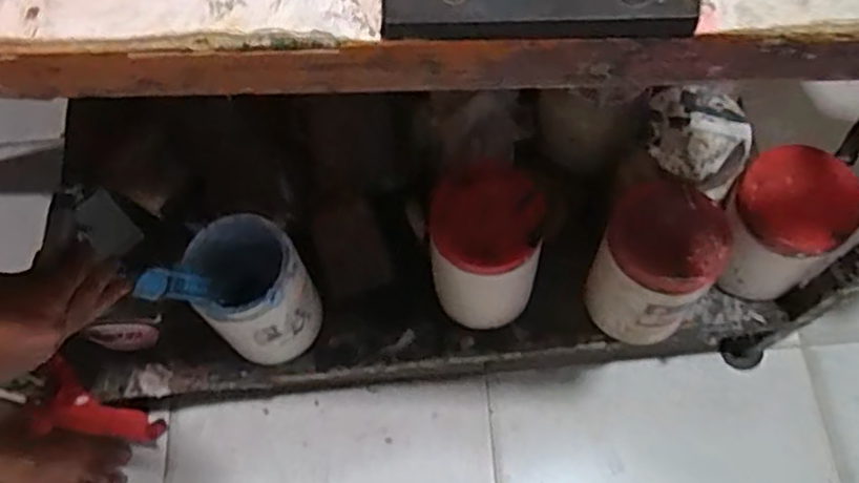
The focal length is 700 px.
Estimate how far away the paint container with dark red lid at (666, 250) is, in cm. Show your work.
Endpoints: (693, 186), (616, 339)
True size ≈ 15.9 cm
Apparent size = √((693 - 616)² + (339 - 186)²) = 171 px
Distance = focal length · true size / apparent size = 700 · 15.9 / 171 = 65.1 cm
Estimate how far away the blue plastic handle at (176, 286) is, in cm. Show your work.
Endpoints: (134, 284), (210, 284)
True size ≈ 5.9 cm
Apparent size = 210 - 134 = 76 px
Distance = focal length · true size / apparent size = 700 · 5.9 / 76 = 54.3 cm
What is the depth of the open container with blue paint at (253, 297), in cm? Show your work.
Endpoints: (198, 231), (312, 345)
True size ≈ 15.4 cm
Apparent size = √((312 - 198)² + (345 - 231)²) = 161 px
Distance = focal length · true size / apparent size = 700 · 15.4 / 161 = 67.0 cm
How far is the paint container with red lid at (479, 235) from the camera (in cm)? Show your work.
Endpoints: (486, 161), (486, 330)
True size ≈ 15.8 cm
Apparent size = 330 - 161 = 169 px
Distance = focal length · true size / apparent size = 700 · 15.8 / 169 = 65.4 cm
